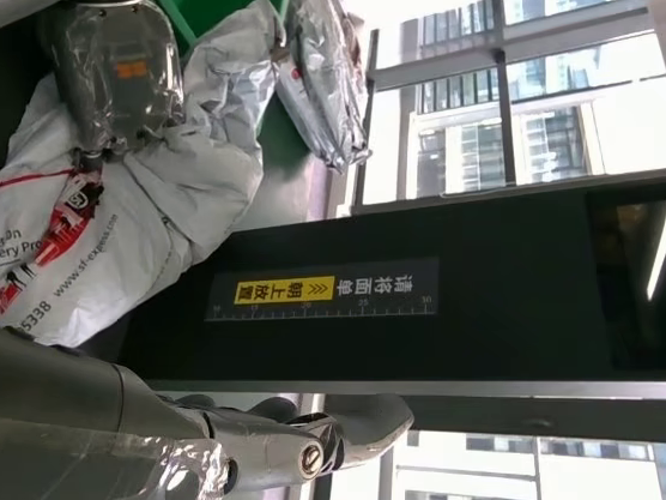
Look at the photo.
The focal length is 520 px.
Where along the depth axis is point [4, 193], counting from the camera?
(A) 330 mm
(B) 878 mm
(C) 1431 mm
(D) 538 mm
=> A
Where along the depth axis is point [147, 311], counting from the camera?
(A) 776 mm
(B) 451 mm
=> B
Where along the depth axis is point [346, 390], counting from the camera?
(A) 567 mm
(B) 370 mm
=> B
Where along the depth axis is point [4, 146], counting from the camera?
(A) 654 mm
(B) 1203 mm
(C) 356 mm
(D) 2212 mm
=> C
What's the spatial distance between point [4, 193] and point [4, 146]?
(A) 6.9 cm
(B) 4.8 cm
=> B
